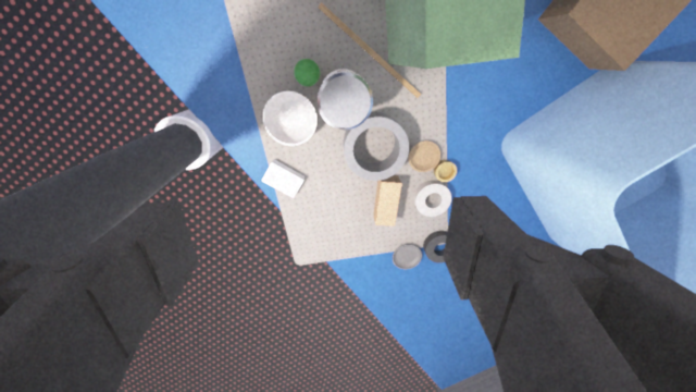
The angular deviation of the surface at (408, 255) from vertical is 89 deg.
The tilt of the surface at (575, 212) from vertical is 0 deg.
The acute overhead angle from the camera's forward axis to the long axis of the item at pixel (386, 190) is 10 deg.
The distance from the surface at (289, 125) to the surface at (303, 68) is 10 centimeters.
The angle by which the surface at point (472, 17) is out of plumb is 90 deg.
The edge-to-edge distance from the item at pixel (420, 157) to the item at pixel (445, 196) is 2 centimeters.
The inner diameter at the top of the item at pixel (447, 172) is 3 centimeters.
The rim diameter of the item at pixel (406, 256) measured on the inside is 6 centimeters.
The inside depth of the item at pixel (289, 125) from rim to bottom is 4 centimeters.
